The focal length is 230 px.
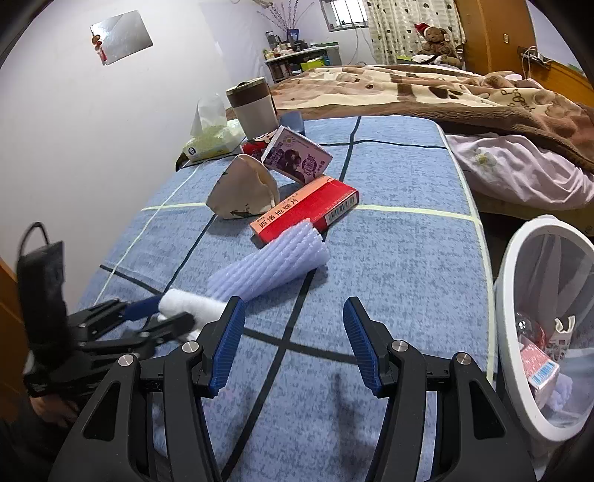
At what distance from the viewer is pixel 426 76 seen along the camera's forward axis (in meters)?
0.809

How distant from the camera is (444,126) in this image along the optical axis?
1.300ft

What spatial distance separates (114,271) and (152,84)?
56.22 inches

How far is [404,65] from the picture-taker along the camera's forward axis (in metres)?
1.058

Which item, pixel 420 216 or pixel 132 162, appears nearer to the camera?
pixel 420 216

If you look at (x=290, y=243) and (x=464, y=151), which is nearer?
(x=290, y=243)

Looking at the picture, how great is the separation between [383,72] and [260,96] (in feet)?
3.115

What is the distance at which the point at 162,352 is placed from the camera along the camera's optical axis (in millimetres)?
184

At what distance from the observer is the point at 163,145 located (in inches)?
48.34

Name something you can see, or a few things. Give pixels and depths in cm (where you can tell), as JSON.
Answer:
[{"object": "white bin", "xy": [509, 281]}, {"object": "red box", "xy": [304, 209], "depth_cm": 23.5}, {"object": "lilac ribbed foam sleeve", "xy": [268, 265], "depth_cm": 18.4}, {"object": "crumpled beige paper bag", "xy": [242, 192], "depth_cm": 26.9}, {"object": "purple carton", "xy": [297, 155], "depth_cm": 25.3}]

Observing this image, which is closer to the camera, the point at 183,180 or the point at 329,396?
the point at 329,396

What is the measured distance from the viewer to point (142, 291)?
0.824 feet

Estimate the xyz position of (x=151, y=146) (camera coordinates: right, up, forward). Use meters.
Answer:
(-0.882, 0.629, 1.151)

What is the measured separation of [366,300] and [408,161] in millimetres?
210

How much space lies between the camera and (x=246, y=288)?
0.598 feet

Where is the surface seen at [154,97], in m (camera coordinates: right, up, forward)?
(-0.882, 0.967, 1.054)

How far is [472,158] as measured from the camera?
37.3 cm

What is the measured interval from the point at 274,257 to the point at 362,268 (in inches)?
2.96
